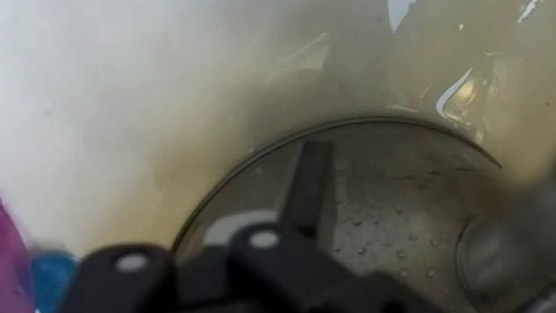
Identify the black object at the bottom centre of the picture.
It appears to be part of the black gripper that is holding or carrying the camera.

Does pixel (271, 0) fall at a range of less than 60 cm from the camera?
Yep

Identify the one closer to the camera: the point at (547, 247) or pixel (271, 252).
Pixel (271, 252)

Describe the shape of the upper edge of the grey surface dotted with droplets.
It is a curved, rounded arc.

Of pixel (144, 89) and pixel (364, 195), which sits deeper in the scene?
Pixel (144, 89)

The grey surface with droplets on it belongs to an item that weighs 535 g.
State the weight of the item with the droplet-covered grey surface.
The item weighs 535 g.

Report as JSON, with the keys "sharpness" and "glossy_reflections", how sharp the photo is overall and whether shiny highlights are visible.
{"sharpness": "blurry", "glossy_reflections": true}

